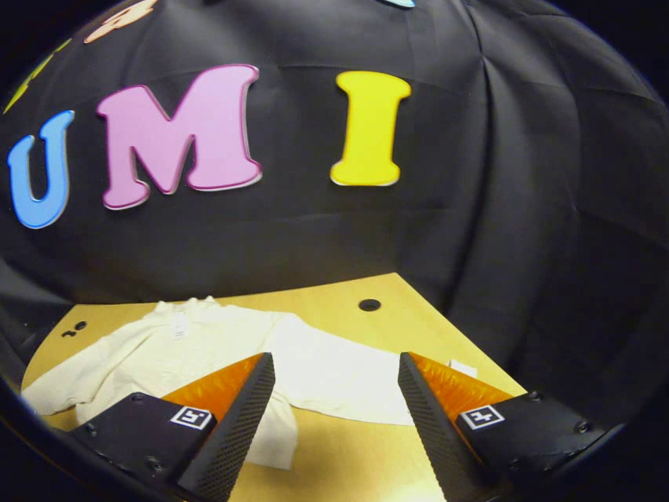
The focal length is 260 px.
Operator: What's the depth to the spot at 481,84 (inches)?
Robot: Somewhere near 20.1 inches.
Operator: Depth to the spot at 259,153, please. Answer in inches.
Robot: Close to 18.1 inches.
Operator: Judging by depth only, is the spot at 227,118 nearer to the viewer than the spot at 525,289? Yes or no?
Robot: yes
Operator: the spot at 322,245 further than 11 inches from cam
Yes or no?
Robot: yes
